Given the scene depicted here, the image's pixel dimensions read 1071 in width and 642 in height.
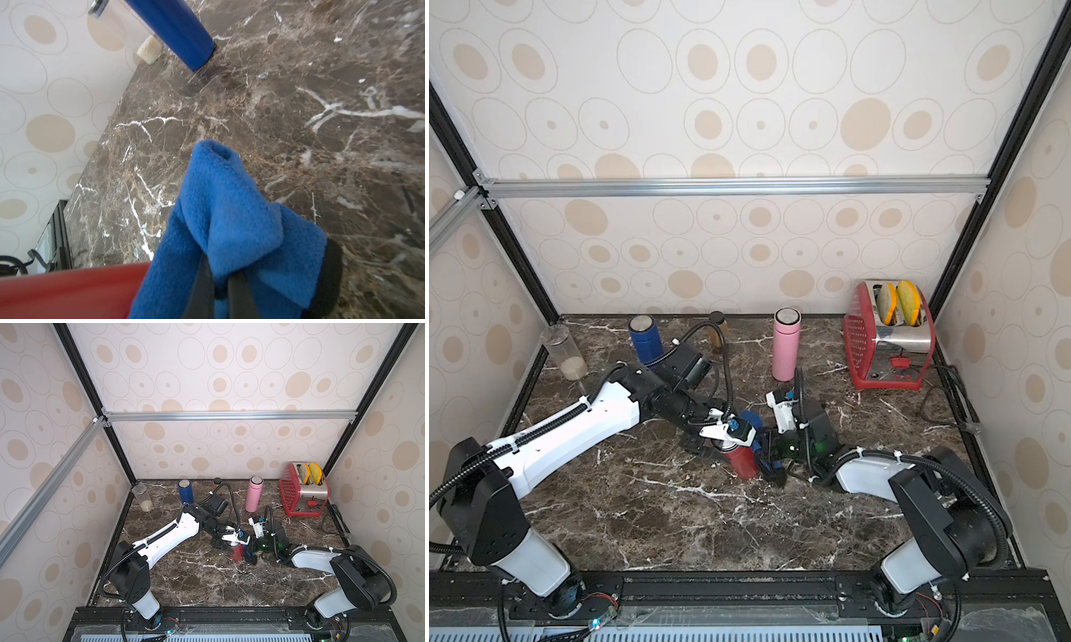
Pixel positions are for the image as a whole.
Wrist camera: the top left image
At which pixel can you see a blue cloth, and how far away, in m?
[232,209], 0.073 m

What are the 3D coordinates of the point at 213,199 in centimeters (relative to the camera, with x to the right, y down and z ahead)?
(0.1, 1.7, 8.1)

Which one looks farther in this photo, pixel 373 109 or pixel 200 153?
pixel 373 109

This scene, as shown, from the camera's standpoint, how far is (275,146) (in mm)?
180

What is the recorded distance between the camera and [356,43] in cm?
16.2

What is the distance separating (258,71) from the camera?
0.23 m

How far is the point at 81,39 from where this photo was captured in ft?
1.75

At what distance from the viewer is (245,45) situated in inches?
10.53

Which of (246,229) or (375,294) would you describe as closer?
(246,229)

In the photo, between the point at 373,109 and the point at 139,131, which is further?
the point at 139,131

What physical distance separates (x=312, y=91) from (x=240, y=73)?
0.11 m

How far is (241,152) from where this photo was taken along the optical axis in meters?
0.20

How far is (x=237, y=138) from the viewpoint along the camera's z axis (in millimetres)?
217

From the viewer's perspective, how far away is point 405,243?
10.3 cm

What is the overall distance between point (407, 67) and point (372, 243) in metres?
0.13

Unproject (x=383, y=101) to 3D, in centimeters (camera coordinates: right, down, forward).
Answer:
(13.6, -4.3, 13.3)

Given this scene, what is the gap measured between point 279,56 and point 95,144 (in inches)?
24.79

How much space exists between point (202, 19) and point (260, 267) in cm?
46.1
